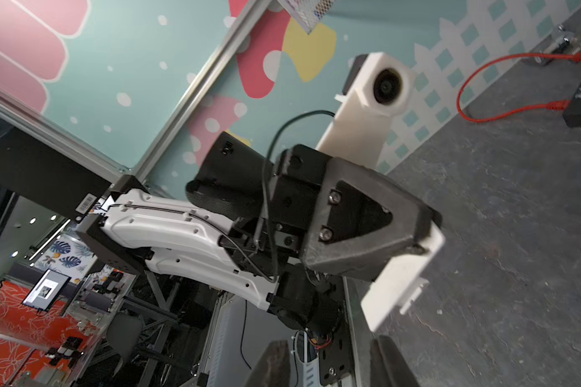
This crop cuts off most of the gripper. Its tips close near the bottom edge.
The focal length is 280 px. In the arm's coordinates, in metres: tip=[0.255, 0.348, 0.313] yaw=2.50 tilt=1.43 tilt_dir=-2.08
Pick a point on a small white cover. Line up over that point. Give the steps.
Small white cover: at (402, 280)
Going straight down, the gripper lands: below the picture
Offset right in the picture: about 0.021 m
Offset up in the picture: about 0.035 m
Picture right, in the arm's axes = (cos(yaw), sin(yaw)) = (cos(2.50), sin(2.50)) = (-0.801, 0.598)
Picture up, in the arm's axes = (-sin(yaw), cos(yaw)) = (-0.598, -0.801)
Move = offset right * picture right + offset up * picture up = 0.021 * (-0.801, 0.598) + 0.035 * (-0.598, -0.801) = (-0.038, -0.015) m
Target = tip + move = (0.255, 0.348) + (-0.038, -0.015) = (0.217, 0.333) m
Length of the move = sqrt((-0.038)^2 + (-0.015)^2) = 0.041 m
Lined up before moving (within 0.02 m)? 0.041 >= 0.02, so no
